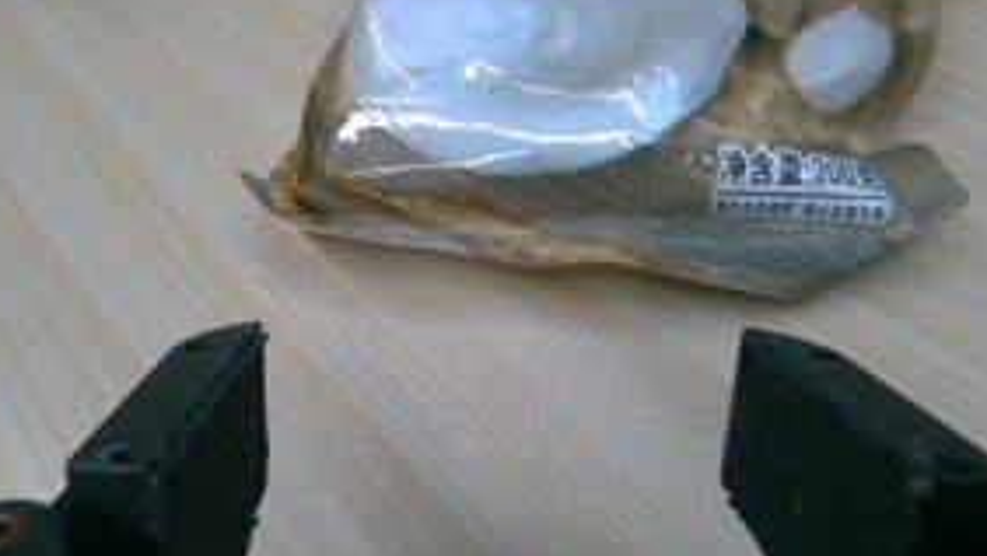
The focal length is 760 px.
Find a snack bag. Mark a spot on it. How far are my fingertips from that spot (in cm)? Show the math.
Where the fingertips would meet: at (482, 362), depth ≈ 11.2 cm
Snack bag: at (621, 75), depth ≈ 16.2 cm
Forward = object depth − fingertip depth = 16.2 − 11.2 = 5.0 cm
Right of the fingertips ≈ 3.4 cm
Down from the fingertips ≈ -5.8 cm
Distance = √(forward² + right² + down²) = √(5.0² + 3.4² + (-5.8)²) = 8.4 cm
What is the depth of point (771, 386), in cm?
8.7
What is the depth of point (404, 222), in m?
0.167
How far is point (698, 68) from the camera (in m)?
0.162
